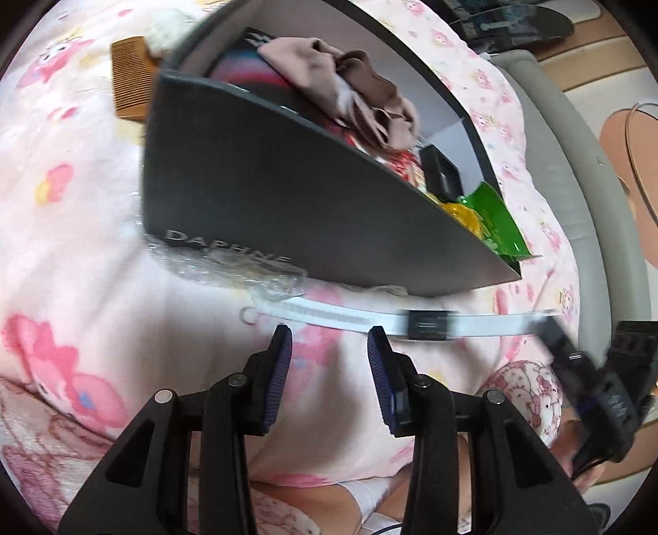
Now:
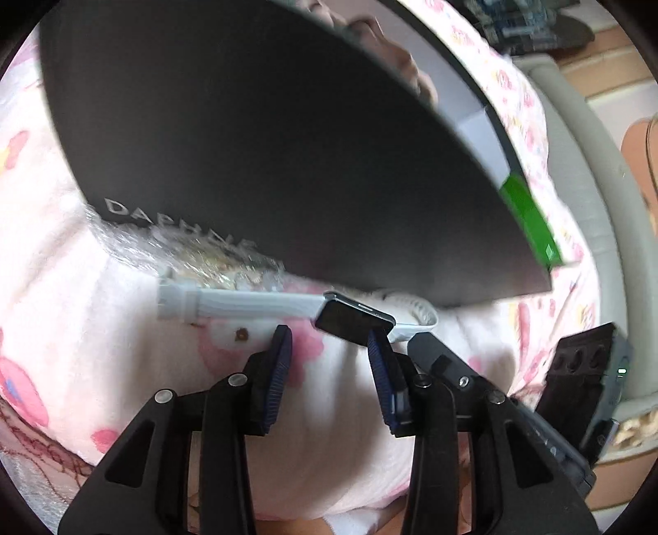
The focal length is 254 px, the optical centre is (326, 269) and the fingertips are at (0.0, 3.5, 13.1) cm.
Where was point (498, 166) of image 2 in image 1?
[472, 172]
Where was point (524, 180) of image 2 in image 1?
[496, 184]
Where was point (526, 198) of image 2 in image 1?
[496, 201]
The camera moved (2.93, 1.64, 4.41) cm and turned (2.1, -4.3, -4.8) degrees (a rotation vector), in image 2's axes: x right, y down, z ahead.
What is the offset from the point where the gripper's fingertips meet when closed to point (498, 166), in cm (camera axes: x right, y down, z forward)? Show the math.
Same point in image 1: (472, 172)
Lens distortion: too large to triangulate
Depth ≈ 20.9 cm
Right of the camera ≈ 18.5 cm
Down from the camera ≈ -11.0 cm
From the fingertips = (right, down, depth) - fingertips = (18.5, -11.0, 20.9) - (0.0, 3.5, 13.1) = (18.5, -14.5, 7.8) cm
Between the fingers? no
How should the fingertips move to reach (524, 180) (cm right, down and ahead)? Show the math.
Same point in image 1: (496, 184)
Lens distortion: too large to triangulate
Depth ≈ 18.1 cm
Right of the camera ≈ 19.6 cm
Down from the camera ≈ -8.8 cm
From the fingertips = (right, down, depth) - fingertips = (19.6, -8.8, 18.1) - (0.0, 3.5, 13.1) = (19.6, -12.3, 5.0) cm
Between the fingers? no
